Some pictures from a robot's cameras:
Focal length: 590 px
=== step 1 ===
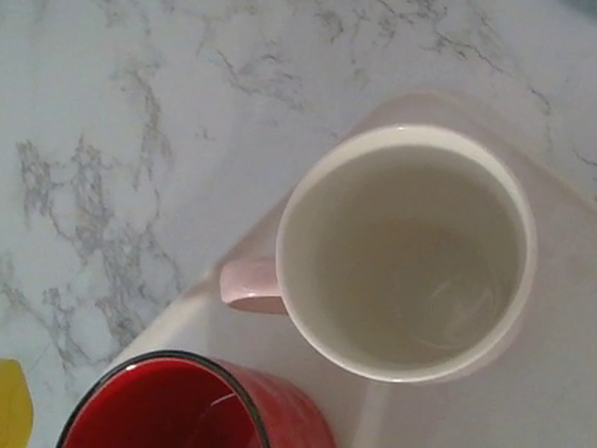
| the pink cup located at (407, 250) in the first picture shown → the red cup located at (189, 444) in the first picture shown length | 13.6 centimeters |
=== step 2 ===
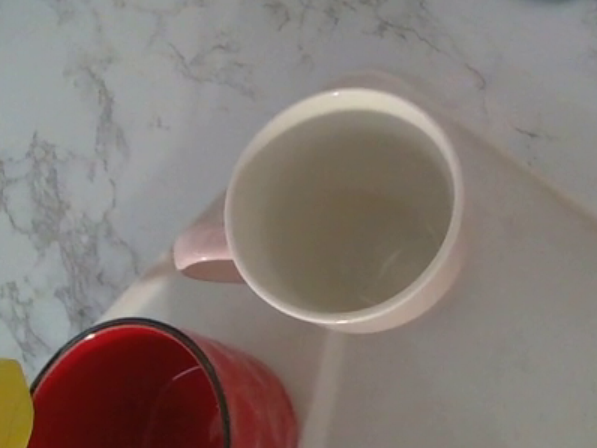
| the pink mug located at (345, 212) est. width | 8.1 centimeters |
